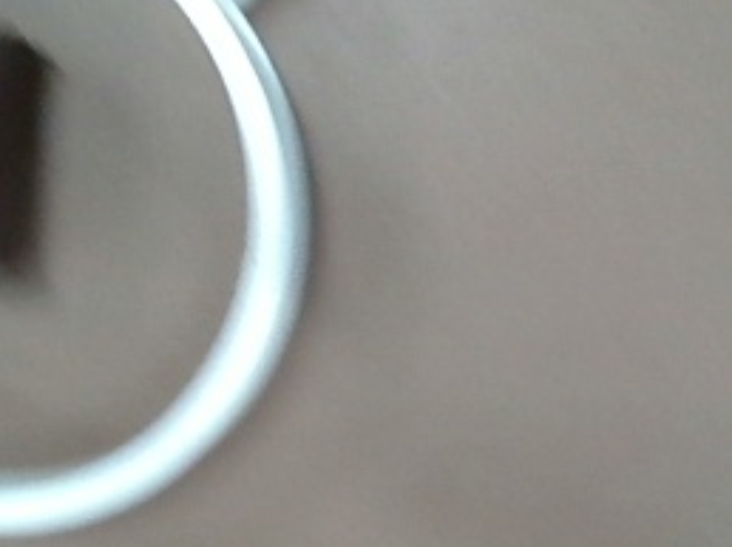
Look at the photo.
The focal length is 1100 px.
- how far away is the spot at (x=146, y=253) from the spot at (x=699, y=242)
(Unit: inches) Return JSON.
- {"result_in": 5.7}
- please estimate depth for the spot at (x=699, y=242)
(Unit: inches) Return JSON.
- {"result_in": 11.0}
- Work out how far the spot at (x=146, y=253) is from the camera's viewpoint. (Unit: inches) Return JSON.
- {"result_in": 11.8}
- The spot at (x=123, y=284) is how far from the spot at (x=106, y=355), in inches? Return JSON.
- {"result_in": 0.8}
